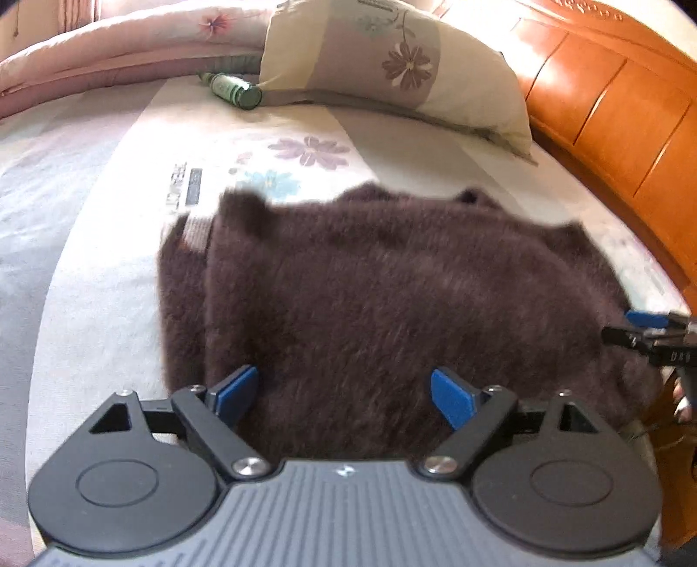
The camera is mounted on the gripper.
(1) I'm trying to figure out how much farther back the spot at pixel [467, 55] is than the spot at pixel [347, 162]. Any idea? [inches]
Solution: approximately 4.5 inches
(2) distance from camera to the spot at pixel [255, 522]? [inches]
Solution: approximately 1.7 inches
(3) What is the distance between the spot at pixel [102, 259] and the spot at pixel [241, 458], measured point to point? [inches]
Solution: approximately 9.7 inches
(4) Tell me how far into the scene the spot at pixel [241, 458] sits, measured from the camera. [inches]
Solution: approximately 2.5 inches
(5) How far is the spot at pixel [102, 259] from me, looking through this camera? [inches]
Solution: approximately 8.5 inches
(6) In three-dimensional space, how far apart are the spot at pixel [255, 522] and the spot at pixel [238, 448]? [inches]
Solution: approximately 1.0 inches
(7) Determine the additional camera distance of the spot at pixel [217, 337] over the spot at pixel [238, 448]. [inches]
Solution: approximately 3.6 inches
